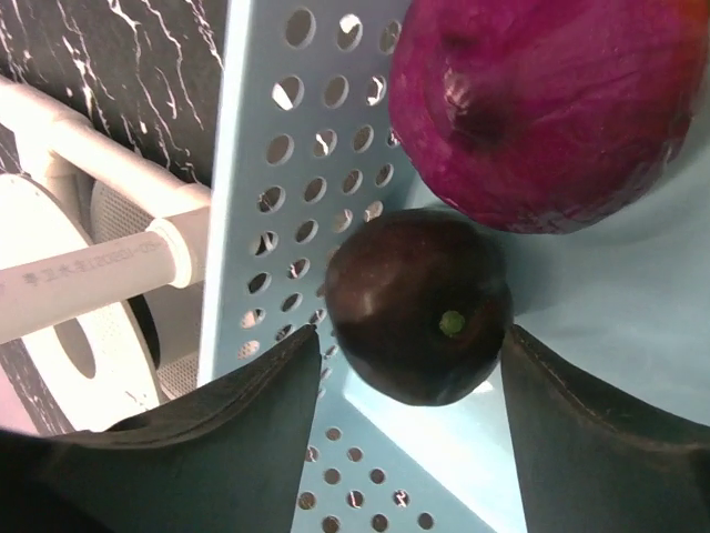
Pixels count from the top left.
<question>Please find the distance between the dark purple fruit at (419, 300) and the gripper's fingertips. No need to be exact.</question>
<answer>2 cm</answer>
